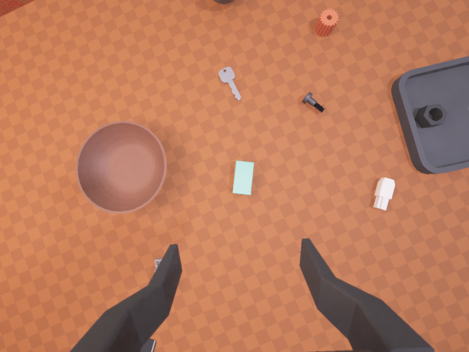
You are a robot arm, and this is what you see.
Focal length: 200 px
Is the TCP nearer the spot at [303, 285] or the block?
A. the spot at [303, 285]
B. the block
B
Tool tip moves 100 mm along its heading. Still short of the bowl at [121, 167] afterwards?
A. Yes
B. No
A
Distance the end effector must still advance to come level with the tray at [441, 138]?
A. 275 mm
B. 175 mm
B
What's the left-right separation from the fingertips to the nut?
A. 257 mm right
B. 257 mm left
A
am i left of the gear
A. Yes
B. No
A
